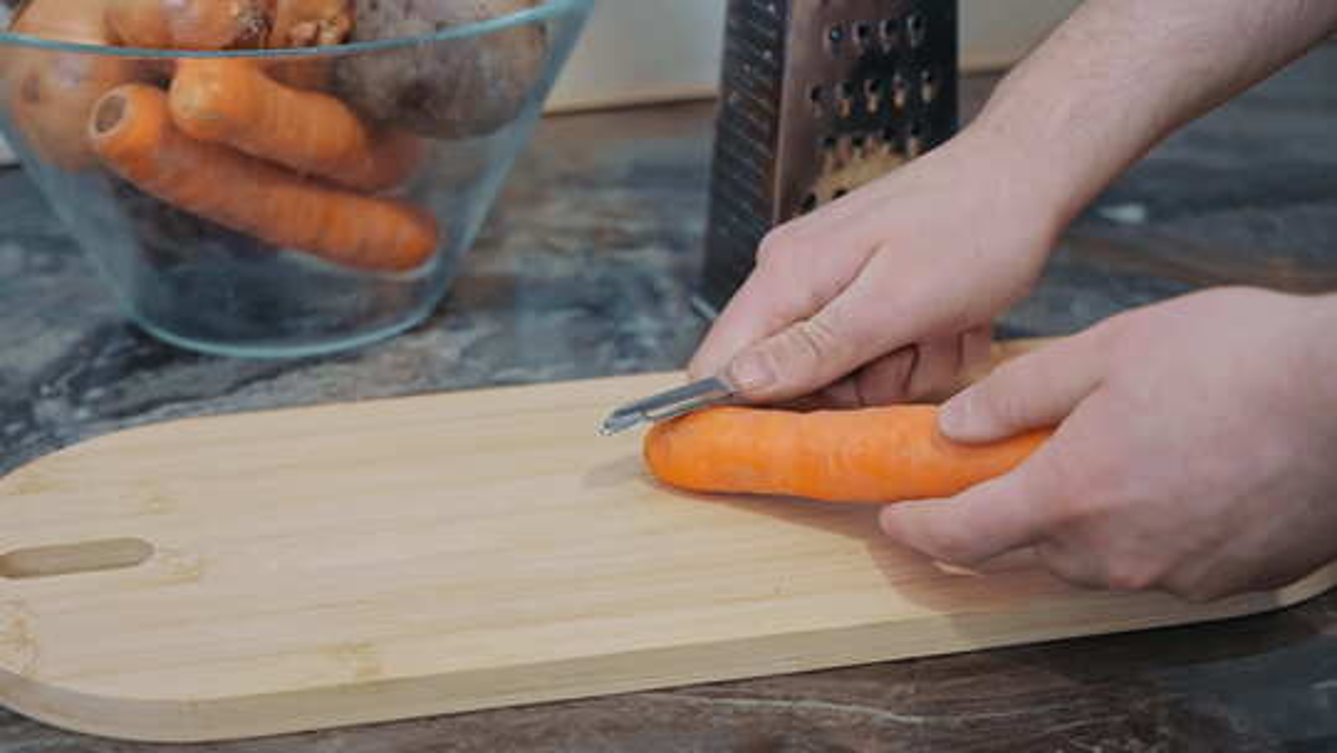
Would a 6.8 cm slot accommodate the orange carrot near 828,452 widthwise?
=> yep
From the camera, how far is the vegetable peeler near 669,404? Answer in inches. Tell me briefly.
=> The camera is separated from the vegetable peeler near 669,404 by 35.3 in.
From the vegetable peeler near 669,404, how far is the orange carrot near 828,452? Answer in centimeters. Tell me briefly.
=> Going straight from the vegetable peeler near 669,404 to the orange carrot near 828,452 covers 6.4 cm.
